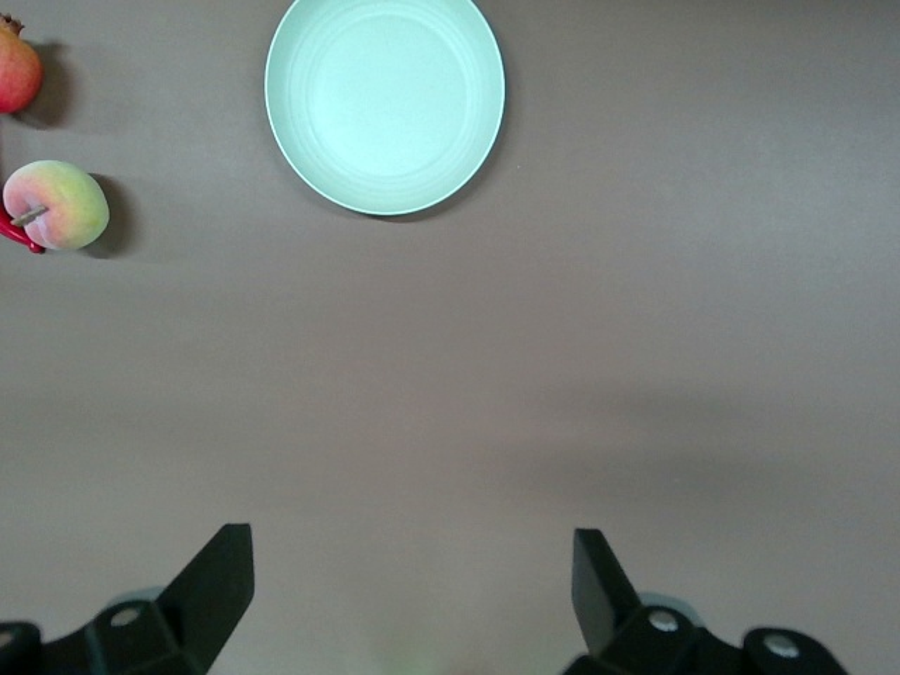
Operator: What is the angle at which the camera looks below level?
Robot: 81°
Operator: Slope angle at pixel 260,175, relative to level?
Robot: 0°
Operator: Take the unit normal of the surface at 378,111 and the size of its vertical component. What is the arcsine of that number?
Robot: 89°
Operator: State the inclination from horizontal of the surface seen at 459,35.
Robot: 22°
